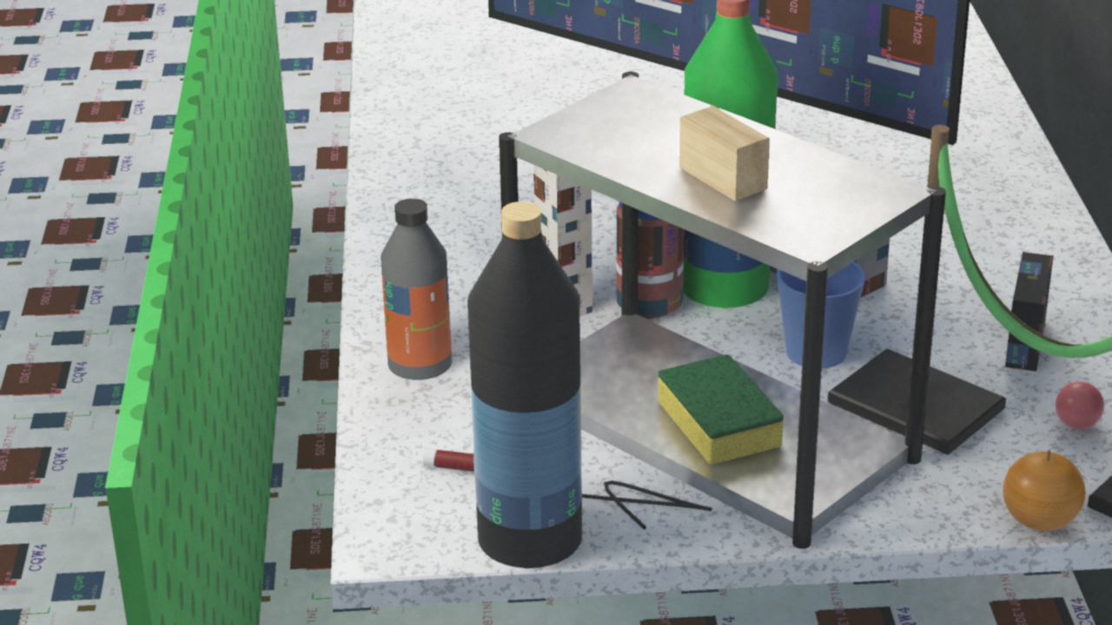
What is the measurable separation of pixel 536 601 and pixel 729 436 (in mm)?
887

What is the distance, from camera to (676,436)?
1.89 metres

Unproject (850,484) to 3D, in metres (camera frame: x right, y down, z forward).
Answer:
(0.250, 0.146, 1.824)

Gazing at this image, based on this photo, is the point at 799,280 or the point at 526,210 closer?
the point at 526,210

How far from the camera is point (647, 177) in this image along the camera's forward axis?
176.8 centimetres

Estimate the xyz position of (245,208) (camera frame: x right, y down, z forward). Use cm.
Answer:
(-39.3, -13.1, 271.4)

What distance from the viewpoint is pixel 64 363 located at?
10.341ft

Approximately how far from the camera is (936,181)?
1.82 meters

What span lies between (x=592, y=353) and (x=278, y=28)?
2298 millimetres

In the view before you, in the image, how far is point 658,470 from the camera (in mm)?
1874

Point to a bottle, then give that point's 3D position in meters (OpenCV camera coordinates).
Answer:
[415,296], at (-0.128, -0.015, 1.953)

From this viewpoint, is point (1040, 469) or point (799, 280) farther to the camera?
point (799, 280)

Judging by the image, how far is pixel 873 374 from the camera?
197.1cm

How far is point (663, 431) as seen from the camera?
1.89 metres

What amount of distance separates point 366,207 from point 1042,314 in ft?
2.40

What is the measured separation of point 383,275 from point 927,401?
506mm

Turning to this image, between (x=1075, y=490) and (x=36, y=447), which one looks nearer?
(x=1075, y=490)

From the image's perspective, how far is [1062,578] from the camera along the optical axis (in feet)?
8.85
